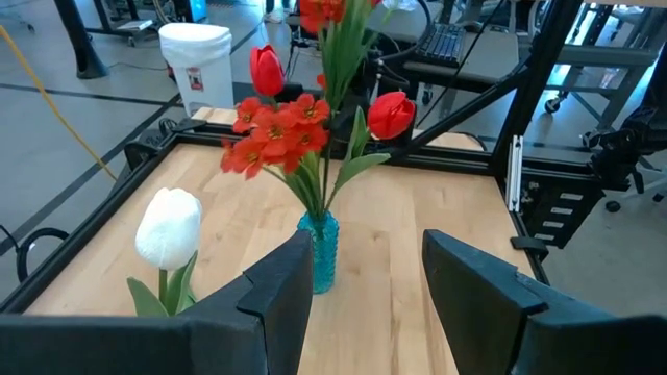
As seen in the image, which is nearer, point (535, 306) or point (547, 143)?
point (535, 306)

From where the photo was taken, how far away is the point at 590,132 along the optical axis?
8.935ft

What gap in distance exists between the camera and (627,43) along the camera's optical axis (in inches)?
100.06

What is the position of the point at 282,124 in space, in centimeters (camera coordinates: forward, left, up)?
(27.3, 4.3, 5.3)

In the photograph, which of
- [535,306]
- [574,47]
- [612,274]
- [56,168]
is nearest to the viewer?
[535,306]

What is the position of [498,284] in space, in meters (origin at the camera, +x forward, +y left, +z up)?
(0.068, -0.033, -0.019)

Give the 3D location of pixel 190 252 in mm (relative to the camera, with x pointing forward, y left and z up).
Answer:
(194, 84, -36)

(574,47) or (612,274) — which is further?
(574,47)

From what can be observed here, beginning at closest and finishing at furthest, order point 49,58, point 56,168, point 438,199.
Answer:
point 438,199, point 56,168, point 49,58

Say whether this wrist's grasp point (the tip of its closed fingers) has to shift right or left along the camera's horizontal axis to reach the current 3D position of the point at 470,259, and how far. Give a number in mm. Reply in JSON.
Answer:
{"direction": "right", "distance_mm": 22}

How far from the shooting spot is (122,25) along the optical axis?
142.56 inches

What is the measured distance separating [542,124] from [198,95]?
9.025ft

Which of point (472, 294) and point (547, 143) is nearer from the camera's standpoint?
point (472, 294)

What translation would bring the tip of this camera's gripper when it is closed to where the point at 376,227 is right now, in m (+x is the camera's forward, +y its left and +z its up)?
(0.502, -0.063, -0.048)

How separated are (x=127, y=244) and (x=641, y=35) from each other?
11.425 ft

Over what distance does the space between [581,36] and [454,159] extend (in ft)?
9.003

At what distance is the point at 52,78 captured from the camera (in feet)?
9.719

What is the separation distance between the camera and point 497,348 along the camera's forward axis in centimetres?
6.6

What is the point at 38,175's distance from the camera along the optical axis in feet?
6.466

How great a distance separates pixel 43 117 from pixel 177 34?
1.258 metres

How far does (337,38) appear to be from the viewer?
0.300m

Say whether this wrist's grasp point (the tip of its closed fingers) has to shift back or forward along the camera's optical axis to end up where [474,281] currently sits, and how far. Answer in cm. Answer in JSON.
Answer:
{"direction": "back", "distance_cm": 3.6}

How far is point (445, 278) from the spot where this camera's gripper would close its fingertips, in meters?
0.028

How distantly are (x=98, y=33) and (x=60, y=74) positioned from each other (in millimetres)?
1018

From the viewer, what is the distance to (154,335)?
0.035m

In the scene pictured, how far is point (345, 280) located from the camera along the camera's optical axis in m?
0.514

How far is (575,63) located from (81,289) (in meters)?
3.124
